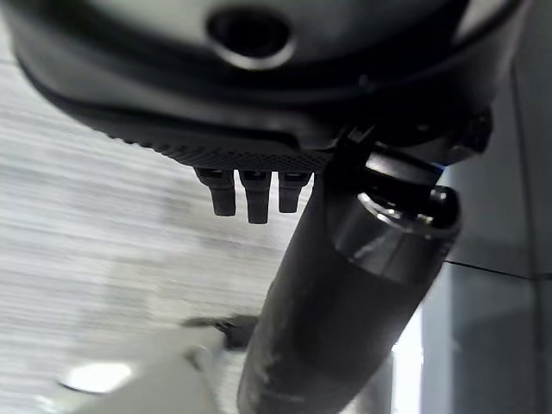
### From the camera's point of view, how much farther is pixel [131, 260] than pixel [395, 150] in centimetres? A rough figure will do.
approximately 44 cm

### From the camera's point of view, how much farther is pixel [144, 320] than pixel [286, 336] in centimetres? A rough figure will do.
approximately 41 cm

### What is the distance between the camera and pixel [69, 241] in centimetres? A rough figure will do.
approximately 48 cm

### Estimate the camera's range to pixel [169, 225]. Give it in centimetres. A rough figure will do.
approximately 53 cm

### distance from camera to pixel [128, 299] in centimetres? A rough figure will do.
approximately 48 cm

